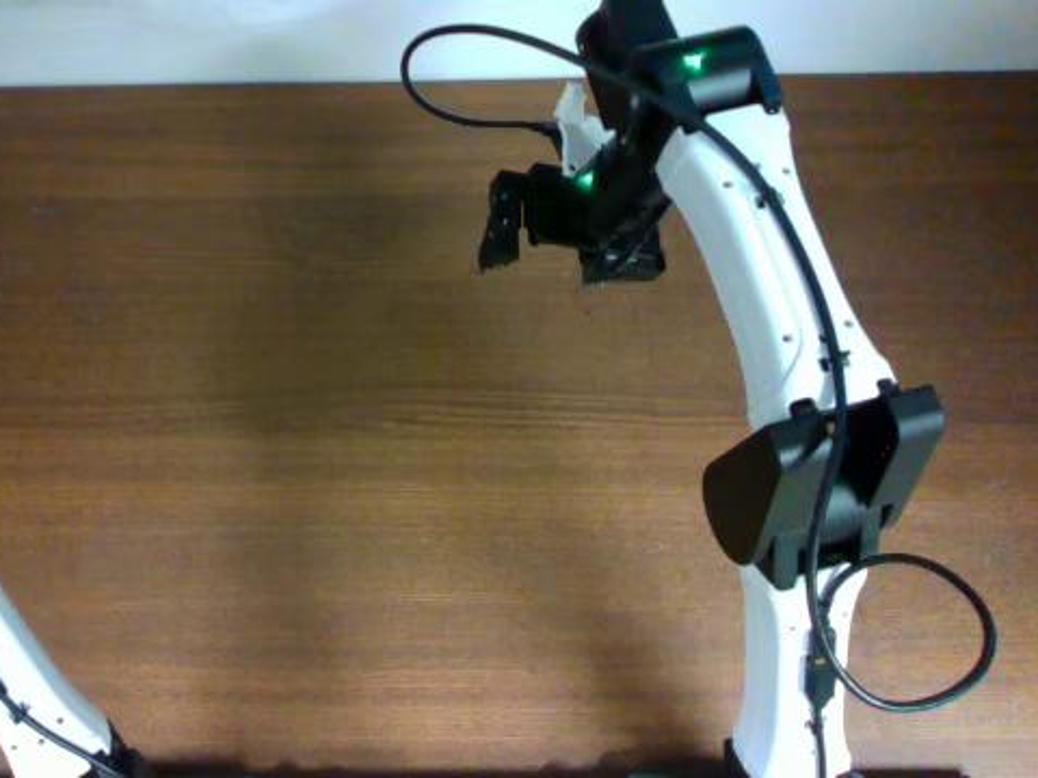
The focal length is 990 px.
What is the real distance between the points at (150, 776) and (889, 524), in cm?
52.5
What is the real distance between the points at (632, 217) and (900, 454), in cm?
25.5
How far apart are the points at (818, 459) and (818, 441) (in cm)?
0.9
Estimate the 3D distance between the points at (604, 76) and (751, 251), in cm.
19.5
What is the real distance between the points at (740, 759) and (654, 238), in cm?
38.0
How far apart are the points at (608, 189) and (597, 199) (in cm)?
1.4
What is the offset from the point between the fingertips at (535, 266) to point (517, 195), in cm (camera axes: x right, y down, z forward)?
-2.6, -4.4, -8.1
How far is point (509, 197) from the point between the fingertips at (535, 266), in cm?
10.0
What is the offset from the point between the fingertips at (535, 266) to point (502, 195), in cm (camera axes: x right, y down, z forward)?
-3.8, -4.3, -8.6
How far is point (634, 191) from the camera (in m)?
0.665
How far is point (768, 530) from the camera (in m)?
0.538
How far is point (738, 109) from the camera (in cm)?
55.8
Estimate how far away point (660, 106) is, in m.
0.569
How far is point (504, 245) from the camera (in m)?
0.732
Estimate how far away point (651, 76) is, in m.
0.571
